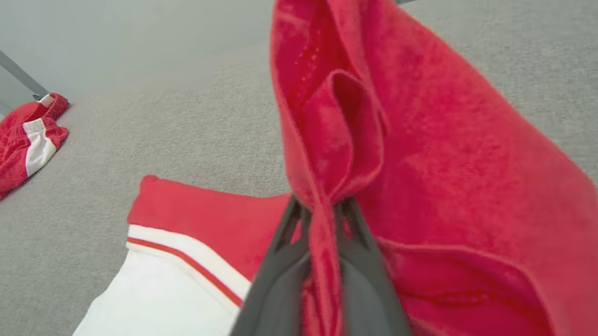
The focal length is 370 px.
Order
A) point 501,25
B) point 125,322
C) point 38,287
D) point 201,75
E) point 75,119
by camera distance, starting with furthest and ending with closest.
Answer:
point 75,119 > point 201,75 > point 38,287 > point 501,25 > point 125,322

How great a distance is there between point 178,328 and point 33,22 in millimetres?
986

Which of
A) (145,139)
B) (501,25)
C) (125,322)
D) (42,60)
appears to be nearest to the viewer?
(125,322)

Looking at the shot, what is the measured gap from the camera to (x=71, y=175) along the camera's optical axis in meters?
0.392

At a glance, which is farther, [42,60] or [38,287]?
[42,60]

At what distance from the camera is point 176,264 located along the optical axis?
22.5 centimetres

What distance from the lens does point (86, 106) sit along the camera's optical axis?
0.518 m

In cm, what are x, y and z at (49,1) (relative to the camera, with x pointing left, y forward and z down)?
(55.2, 81.1, -36.8)

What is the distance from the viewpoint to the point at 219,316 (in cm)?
19.1

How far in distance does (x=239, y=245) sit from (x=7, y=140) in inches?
17.73

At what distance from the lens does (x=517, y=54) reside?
23.6 centimetres

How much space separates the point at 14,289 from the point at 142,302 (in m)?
0.182

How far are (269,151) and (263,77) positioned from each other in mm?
106

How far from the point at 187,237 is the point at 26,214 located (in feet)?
0.868

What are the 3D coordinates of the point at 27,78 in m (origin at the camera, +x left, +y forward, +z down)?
(0.776, 1.056, -0.256)

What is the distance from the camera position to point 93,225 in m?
0.316

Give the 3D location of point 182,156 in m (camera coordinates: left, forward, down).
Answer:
(0.099, 0.319, -0.010)

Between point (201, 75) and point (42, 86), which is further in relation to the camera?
point (42, 86)

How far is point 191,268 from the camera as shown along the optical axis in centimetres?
21.7

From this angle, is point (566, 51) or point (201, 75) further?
point (201, 75)

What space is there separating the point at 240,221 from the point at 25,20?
98.0 cm

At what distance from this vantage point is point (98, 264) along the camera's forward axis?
28.3 centimetres

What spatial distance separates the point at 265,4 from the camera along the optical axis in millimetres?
686
